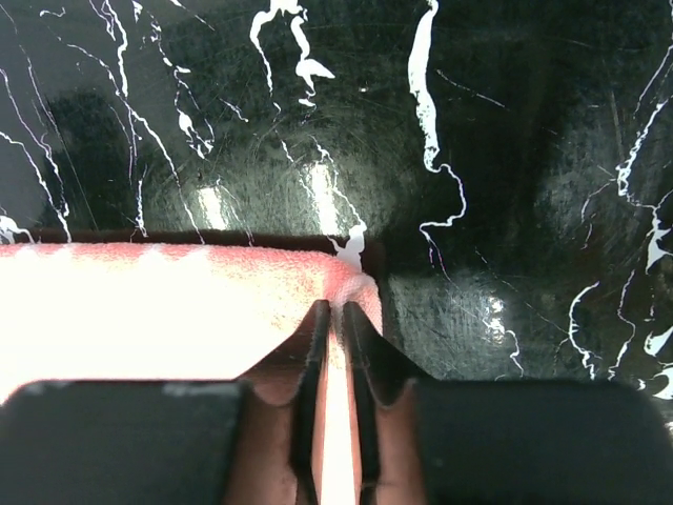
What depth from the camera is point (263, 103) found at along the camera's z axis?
14.9cm

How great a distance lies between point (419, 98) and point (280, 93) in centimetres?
4.9

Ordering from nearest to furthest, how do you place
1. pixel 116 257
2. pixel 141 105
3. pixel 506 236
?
pixel 506 236
pixel 141 105
pixel 116 257

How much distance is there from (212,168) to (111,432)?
5.81 inches

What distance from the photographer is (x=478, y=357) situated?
0.536 feet

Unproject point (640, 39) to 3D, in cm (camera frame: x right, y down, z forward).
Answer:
(8.1, -5.9, 11.1)

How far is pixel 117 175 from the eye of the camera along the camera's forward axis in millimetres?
182

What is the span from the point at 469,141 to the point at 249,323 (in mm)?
115

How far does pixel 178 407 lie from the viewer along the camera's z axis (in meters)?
0.033

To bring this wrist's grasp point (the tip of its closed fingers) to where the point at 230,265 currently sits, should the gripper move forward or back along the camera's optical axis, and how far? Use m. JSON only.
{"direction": "forward", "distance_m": 0.021}

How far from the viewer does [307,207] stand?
0.526 ft

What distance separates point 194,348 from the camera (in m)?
0.195

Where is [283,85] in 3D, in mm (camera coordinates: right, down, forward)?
(-20, -60, 145)

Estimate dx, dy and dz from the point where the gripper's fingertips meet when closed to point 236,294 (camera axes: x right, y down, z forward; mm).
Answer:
(-42, -4, 25)

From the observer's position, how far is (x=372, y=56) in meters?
0.132

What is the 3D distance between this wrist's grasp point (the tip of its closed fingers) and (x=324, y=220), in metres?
0.036

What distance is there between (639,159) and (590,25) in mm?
41

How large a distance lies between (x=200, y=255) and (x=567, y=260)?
14.2cm

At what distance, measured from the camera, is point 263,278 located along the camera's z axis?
0.549 feet

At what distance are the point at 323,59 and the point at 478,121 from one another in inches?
2.18

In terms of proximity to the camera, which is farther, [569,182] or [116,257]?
[116,257]

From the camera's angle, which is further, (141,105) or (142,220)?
(142,220)

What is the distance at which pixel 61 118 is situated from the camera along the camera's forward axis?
0.179 metres

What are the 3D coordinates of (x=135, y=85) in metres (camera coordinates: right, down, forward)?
(-0.082, -0.068, 0.162)

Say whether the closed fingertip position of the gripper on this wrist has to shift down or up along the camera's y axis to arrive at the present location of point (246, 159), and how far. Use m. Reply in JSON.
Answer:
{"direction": "up", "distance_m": 0.057}

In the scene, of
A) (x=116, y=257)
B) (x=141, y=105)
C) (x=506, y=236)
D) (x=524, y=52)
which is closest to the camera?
(x=524, y=52)

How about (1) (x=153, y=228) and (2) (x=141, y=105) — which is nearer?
(2) (x=141, y=105)
